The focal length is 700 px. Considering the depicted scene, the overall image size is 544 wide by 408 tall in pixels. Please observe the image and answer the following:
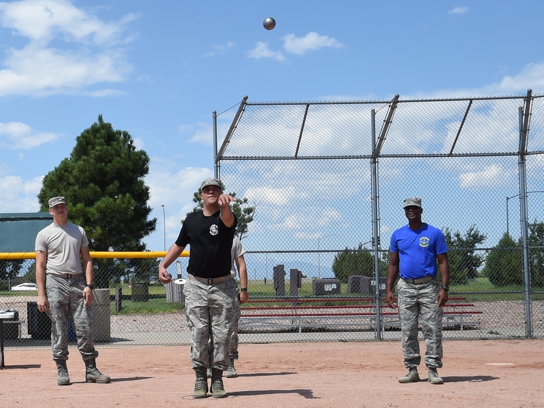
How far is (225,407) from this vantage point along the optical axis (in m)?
5.79

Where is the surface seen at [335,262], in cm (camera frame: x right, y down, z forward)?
(105, 98, 1171)

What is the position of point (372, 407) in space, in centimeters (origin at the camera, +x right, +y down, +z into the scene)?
(83, 167, 578)

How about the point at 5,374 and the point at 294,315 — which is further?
the point at 294,315

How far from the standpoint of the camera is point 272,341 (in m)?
12.4

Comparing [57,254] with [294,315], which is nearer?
[57,254]

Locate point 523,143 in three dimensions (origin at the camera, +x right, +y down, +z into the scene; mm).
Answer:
(4252, -1027, 11953)

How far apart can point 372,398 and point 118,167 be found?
1089 inches

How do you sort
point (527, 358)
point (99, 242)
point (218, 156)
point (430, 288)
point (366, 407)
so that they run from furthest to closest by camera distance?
point (99, 242) → point (218, 156) → point (527, 358) → point (430, 288) → point (366, 407)

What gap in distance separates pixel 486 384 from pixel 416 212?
1.88 metres

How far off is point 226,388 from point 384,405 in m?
1.83

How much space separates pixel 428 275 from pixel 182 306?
10437mm

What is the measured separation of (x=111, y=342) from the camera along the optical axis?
12.6 metres

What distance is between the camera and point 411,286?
7480 millimetres

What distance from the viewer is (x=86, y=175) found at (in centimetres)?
3196

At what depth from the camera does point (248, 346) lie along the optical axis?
1179 centimetres

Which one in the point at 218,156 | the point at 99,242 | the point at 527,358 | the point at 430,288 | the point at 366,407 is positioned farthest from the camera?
the point at 99,242

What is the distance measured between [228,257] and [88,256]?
2031mm

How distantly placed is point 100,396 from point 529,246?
318 inches

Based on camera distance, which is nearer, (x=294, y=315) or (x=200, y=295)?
(x=200, y=295)

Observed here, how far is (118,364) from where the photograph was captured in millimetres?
9490

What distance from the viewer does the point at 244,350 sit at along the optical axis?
11222mm

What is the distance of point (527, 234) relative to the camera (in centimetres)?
1191
